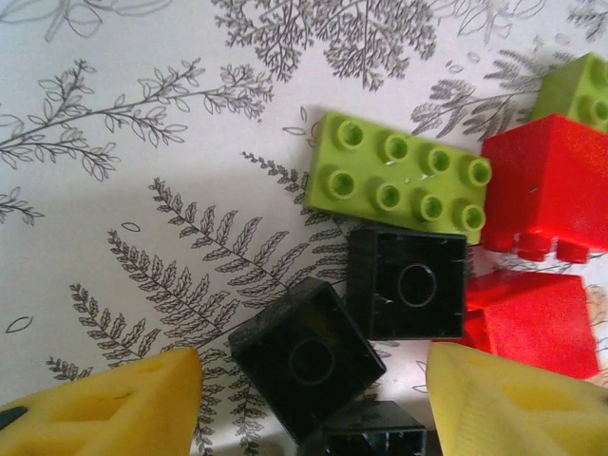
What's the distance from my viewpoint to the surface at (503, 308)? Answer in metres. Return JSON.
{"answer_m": 0.106}
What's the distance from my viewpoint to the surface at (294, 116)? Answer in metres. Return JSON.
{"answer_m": 0.124}
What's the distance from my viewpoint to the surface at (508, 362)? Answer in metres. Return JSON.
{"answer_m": 0.077}
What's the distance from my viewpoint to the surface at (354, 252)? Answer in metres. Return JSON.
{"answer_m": 0.118}
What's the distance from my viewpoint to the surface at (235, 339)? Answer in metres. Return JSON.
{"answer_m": 0.106}
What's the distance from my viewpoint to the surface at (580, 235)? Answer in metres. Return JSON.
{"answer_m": 0.114}
